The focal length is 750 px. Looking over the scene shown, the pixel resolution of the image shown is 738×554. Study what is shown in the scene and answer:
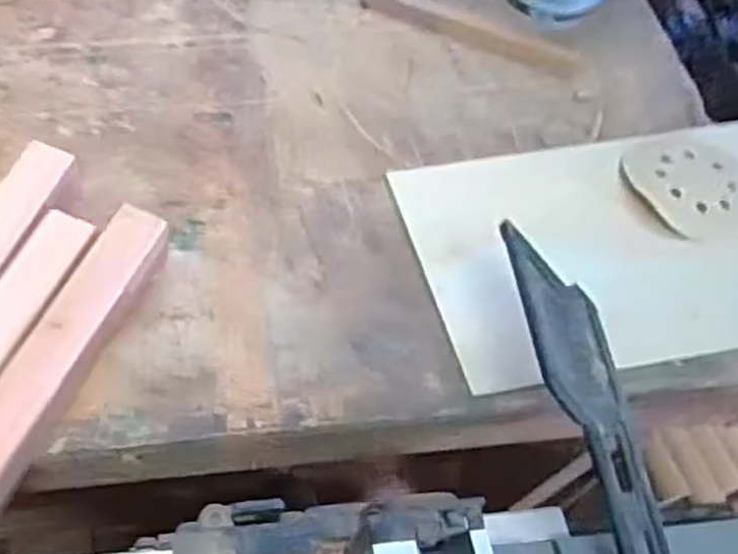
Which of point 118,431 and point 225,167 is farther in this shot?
point 225,167

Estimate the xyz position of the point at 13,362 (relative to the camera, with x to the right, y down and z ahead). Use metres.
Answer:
(-0.251, 0.059, 0.491)

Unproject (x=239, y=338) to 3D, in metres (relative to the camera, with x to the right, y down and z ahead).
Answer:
(-0.104, 0.049, 0.587)

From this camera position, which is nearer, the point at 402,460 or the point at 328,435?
the point at 328,435

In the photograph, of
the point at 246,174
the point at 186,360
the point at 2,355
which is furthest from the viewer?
the point at 246,174

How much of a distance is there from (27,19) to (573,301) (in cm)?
58.7

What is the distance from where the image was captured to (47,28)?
743 mm

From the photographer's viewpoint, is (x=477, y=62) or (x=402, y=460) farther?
(x=402, y=460)

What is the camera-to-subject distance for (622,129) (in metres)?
0.822

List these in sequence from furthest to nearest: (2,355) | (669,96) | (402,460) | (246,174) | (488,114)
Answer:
1. (402,460)
2. (669,96)
3. (488,114)
4. (246,174)
5. (2,355)

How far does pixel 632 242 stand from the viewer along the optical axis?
73.4 centimetres

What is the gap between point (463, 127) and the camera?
77.3cm

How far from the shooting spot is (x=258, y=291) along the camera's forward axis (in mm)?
617

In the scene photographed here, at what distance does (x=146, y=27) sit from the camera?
0.769 metres

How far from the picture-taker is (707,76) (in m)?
2.532

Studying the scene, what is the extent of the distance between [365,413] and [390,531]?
0.552 feet

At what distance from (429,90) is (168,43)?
263 mm

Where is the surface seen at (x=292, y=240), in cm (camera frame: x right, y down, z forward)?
(-6.9, -3.0, 65.4)

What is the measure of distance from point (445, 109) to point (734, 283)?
29.5 centimetres

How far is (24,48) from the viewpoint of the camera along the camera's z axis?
721 millimetres

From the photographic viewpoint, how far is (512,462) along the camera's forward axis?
1.164 metres

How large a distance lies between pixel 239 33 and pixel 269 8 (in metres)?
0.055

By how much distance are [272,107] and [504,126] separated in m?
0.220
